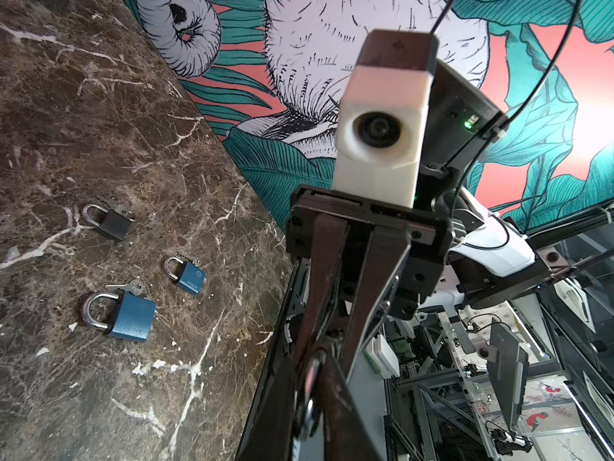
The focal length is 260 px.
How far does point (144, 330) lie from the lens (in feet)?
0.988

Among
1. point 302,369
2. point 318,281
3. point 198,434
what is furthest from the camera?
point 198,434

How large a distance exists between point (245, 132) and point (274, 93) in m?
0.123

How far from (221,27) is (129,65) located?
0.235 m

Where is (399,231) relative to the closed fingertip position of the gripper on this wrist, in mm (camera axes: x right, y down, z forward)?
(53, -47, 50)

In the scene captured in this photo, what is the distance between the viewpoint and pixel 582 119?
1.830ft

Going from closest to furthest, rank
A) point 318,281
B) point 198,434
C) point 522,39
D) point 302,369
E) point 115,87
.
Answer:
point 302,369
point 318,281
point 198,434
point 115,87
point 522,39

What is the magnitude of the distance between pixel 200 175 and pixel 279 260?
261mm

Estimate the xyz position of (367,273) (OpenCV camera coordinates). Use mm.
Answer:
(31, 20, 133)

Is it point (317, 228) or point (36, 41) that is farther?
point (36, 41)

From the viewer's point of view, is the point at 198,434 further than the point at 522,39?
No

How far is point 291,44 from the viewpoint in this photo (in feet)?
1.906

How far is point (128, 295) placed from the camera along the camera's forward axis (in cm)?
30.3

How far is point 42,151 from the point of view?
295 millimetres

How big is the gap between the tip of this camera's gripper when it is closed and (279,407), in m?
0.027

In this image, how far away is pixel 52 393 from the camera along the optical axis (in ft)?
0.762

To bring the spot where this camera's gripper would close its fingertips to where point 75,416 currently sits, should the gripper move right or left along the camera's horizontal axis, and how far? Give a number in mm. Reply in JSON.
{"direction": "left", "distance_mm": 210}

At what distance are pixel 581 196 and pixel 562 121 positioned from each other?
20.2cm

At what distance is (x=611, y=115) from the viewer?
0.548 m

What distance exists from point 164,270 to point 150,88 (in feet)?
1.144

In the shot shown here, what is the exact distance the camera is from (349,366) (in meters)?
0.115

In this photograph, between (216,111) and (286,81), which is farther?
(216,111)

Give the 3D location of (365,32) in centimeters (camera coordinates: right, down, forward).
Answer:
(12.6, -40.2, 54.8)

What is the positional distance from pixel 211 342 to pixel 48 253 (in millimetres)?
221

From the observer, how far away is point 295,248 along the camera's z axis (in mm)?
193

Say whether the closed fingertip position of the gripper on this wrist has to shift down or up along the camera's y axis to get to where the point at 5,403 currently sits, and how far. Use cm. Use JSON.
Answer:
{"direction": "down", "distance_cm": 8.1}

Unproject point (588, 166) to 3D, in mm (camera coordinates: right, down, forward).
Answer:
(657, -141, 604)
